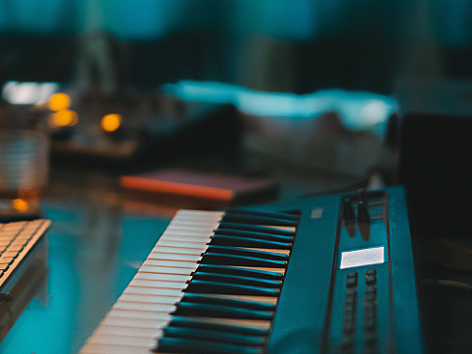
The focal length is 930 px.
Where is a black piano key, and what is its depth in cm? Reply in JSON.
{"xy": [220, 312], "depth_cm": 66.4}
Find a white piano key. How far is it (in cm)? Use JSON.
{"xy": [124, 340], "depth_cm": 63.9}
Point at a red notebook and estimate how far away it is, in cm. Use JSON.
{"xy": [198, 188], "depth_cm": 99.0}
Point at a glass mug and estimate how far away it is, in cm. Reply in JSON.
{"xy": [3, 149], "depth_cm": 97.2}
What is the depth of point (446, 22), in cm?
111.7
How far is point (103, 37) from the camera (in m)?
1.343
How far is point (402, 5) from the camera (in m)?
1.138
